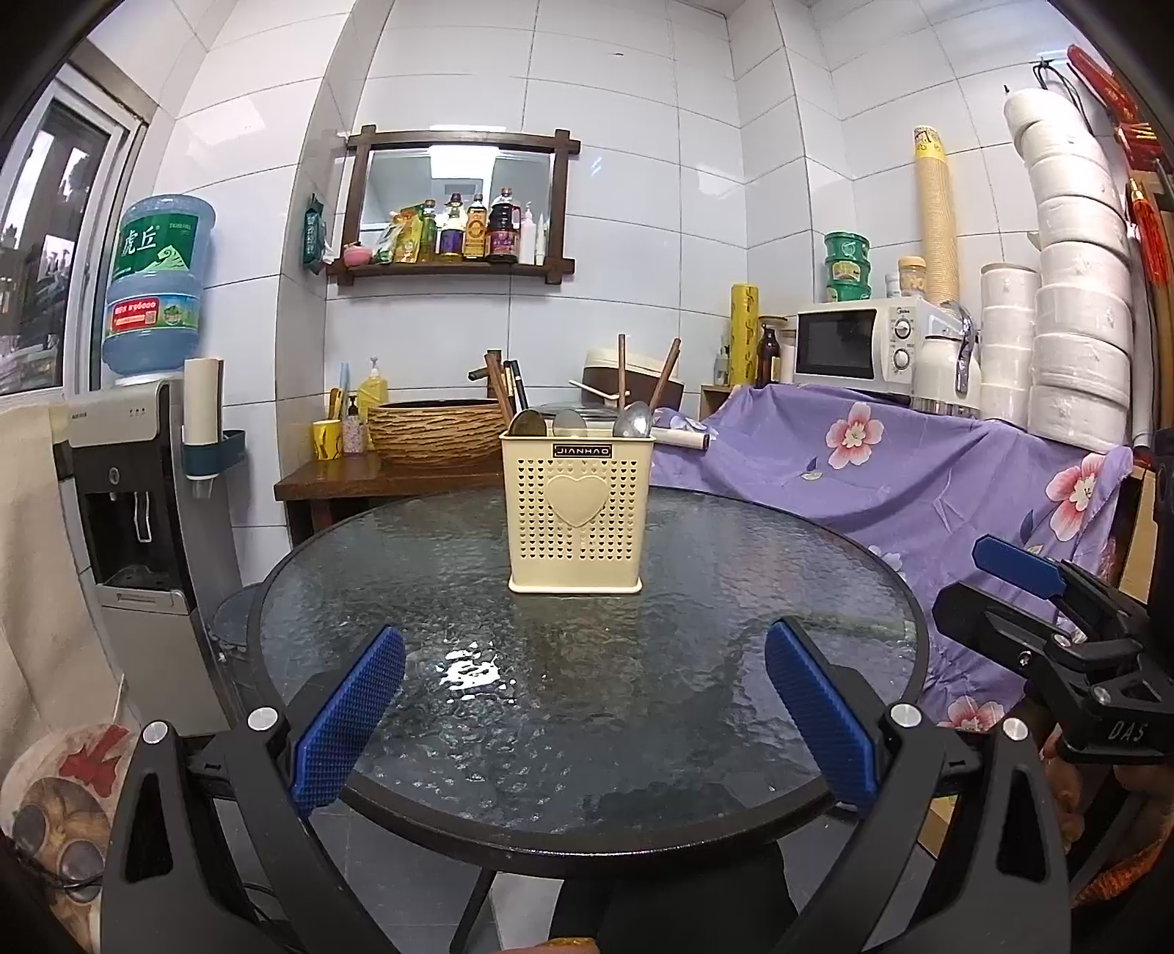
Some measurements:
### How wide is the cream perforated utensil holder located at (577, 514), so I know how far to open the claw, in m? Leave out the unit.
0.131

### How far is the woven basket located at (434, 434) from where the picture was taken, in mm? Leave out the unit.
953

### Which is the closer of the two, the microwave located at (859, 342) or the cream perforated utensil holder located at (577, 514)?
cream perforated utensil holder

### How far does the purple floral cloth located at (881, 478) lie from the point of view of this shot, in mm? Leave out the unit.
781

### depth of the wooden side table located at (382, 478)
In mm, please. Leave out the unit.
922

